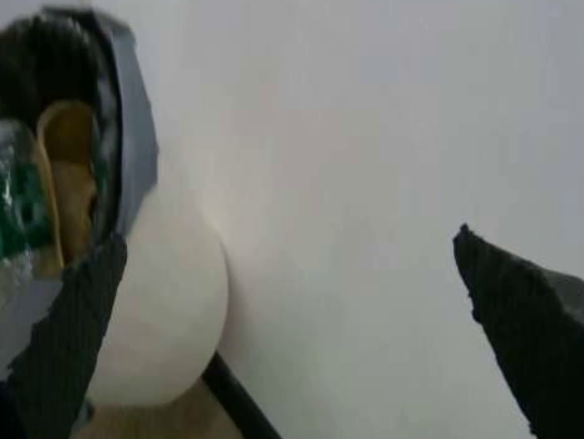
If I'm looking through this camera, how far away is the spot at pixel (491,259) (centimeters)?
Its depth is about 11.1cm.

If I'm looking through this camera, how far away is the spot at pixel (567,407) (centimeters)?
Its depth is about 8.6cm.

If I'm looking through this camera, how far away is the spot at pixel (250,135) (centimeters)?
Its depth is about 42.6cm.

